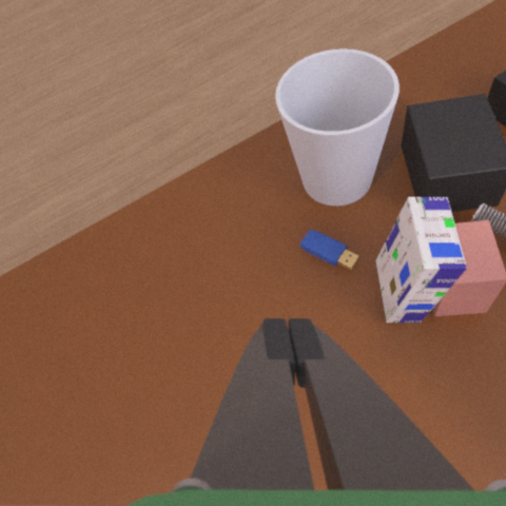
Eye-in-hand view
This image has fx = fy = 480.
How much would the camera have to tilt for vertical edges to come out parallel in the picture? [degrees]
59

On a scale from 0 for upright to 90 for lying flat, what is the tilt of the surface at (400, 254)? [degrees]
11

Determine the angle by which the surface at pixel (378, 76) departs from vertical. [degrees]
8

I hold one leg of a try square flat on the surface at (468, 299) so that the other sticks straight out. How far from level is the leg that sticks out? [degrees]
0

